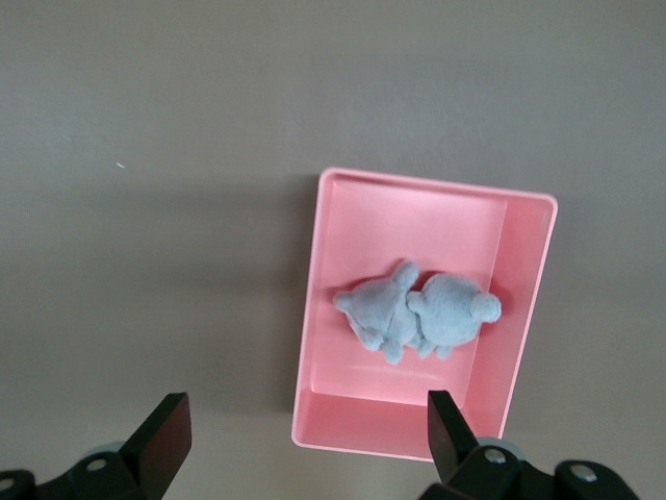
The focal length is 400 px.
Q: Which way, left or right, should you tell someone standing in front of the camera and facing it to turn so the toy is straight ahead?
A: Left.
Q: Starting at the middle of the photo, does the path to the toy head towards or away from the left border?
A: Away from.
